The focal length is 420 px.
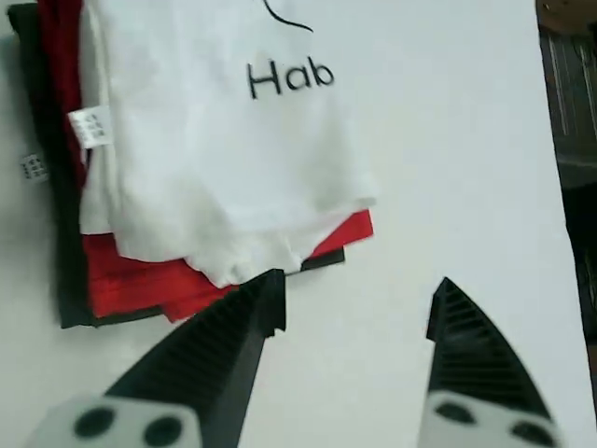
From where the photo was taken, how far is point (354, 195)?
20.4 cm

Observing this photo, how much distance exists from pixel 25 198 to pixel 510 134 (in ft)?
1.216

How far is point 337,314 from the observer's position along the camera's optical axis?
27.0cm

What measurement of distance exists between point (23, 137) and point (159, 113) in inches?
3.39

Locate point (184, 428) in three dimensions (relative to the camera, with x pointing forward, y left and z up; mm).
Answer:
(73, 21, -36)

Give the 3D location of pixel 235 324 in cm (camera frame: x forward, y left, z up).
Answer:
(10.6, 1.8, -2.5)

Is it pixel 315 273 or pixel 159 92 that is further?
pixel 315 273

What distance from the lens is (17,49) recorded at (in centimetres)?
21.1

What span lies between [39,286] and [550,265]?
0.384 metres

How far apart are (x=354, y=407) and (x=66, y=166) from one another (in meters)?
0.212

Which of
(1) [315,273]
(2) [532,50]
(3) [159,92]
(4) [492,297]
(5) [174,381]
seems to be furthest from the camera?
(2) [532,50]

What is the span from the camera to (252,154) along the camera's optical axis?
0.634 feet

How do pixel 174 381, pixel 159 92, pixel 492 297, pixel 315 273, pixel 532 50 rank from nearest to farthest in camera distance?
1. pixel 174 381
2. pixel 159 92
3. pixel 315 273
4. pixel 492 297
5. pixel 532 50

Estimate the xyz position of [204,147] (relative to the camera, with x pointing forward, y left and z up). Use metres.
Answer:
(0.183, 0.044, 0.033)

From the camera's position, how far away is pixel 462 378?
8.6cm

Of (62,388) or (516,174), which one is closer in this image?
(62,388)

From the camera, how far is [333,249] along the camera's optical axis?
253mm

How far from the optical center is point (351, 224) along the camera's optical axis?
233 millimetres

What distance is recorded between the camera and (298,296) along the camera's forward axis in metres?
0.260

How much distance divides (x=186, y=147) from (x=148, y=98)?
23 millimetres

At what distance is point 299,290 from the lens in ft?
0.856

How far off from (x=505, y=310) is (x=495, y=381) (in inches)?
11.17

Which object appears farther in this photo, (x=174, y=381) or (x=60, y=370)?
(x=60, y=370)
